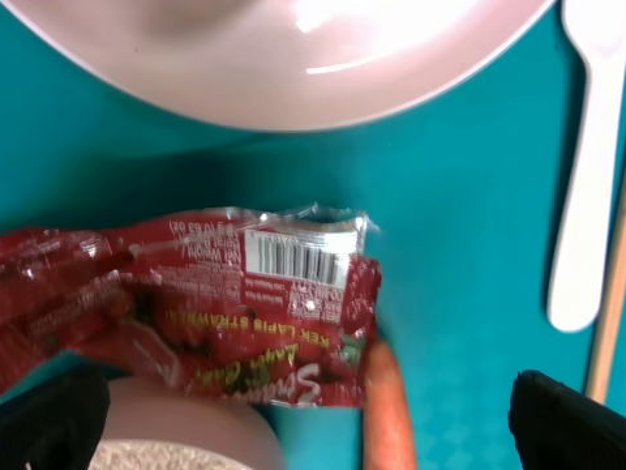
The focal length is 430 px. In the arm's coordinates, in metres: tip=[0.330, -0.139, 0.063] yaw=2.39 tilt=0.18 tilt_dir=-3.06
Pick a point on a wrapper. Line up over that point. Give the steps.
Wrapper: pixel (153, 307)
Spot straight below the gripper: (290, 294)
Gap right in the picture ≈ -0.047 m
Gap up in the picture ≈ -0.008 m
Picture right, in the arm's axes = (cos(yaw), sin(yaw)) = (cos(2.39), sin(2.39)) = (-0.731, 0.683)
Picture up, in the arm's axes = (-sin(yaw), cos(yaw)) = (-0.683, -0.731)
Move = gap right × picture right + gap up × picture up = -0.047 × (-0.731, 0.683) + (-0.008) × (-0.683, -0.731) = (0.040, -0.026) m
Goal = tip + move = (0.330, -0.139) + (0.040, -0.026) = (0.370, -0.165) m
Distance to move = √(0.040² + (-0.026)²) = 0.048 m
Lined up before moving (within 0.02 m)? 0.048 ≥ 0.02, so no
